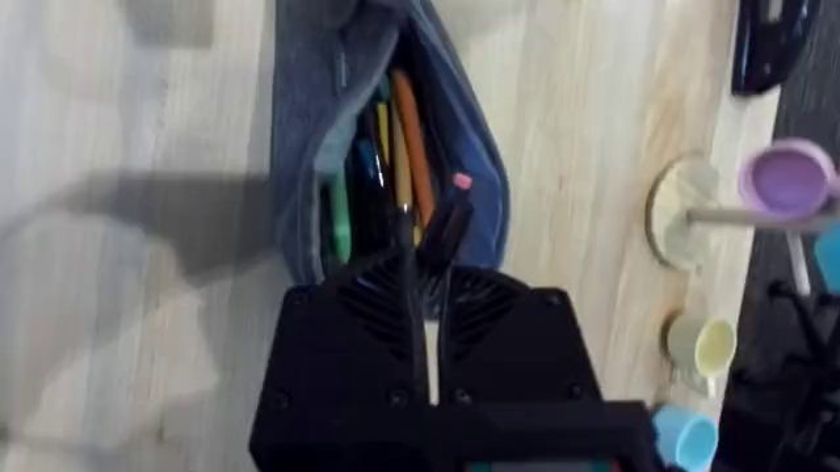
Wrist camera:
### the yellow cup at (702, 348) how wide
6.3 centimetres wide.

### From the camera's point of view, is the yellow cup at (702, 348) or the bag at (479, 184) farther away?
That would be the yellow cup.

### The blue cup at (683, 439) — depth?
Depth: 44.1 centimetres.

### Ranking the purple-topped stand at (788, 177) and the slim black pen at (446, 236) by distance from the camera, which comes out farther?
The purple-topped stand sits farther back.

